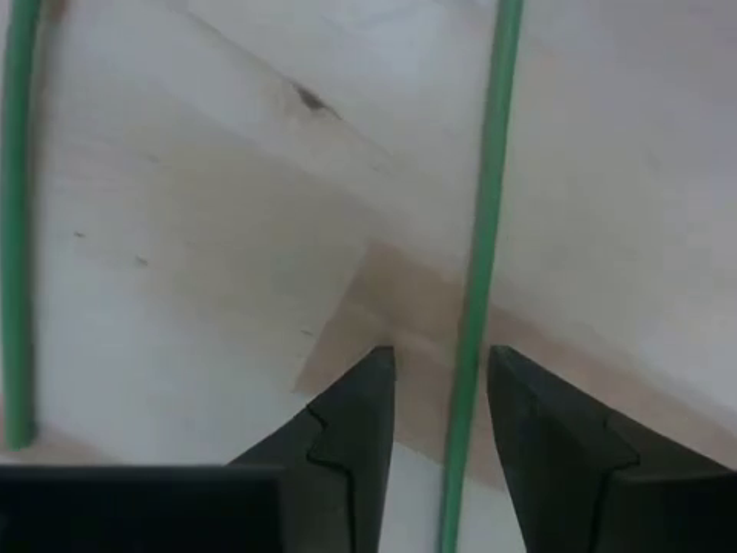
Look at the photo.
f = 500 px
Q1. How far is the green stem at (482, 231) from where the picture was taken? Give it in mm.
A1. 103 millimetres

Q2. How far is pixel (286, 148) from where the picture was taken? Give it in mm.
A2. 101 millimetres

Q3. How far is pixel (544, 523) from where the picture was taken? Give it in mm.
A3. 76 millimetres

Q4. How far is pixel (710, 420) from where the picture was taken? Give it in mm.
A4. 110 millimetres

Q5. How far is pixel (149, 397) from where the picture was taken? Give it in mm.
A5. 108 millimetres

Q6. How far is pixel (505, 42) from where the picture was taken? Give it in mm.
A6. 97 millimetres

Q7. How much distance separates the camera from pixel (599, 343)? Give it in mm.
A7. 107 millimetres

